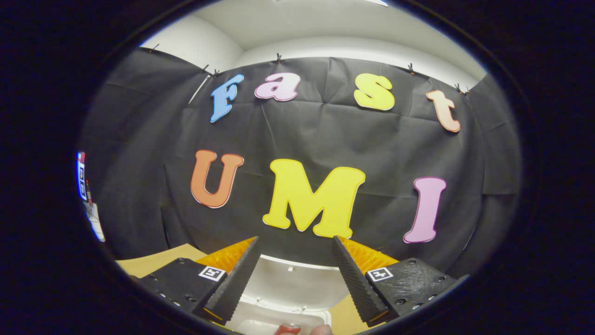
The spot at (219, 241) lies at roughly 56.6 cm from the camera.
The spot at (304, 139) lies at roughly 55.6 cm from the camera.
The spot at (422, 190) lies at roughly 39.7 cm from the camera.
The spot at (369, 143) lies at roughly 50.0 cm from the camera.
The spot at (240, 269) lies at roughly 8.1 cm from the camera.
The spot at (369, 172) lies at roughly 48.4 cm from the camera.
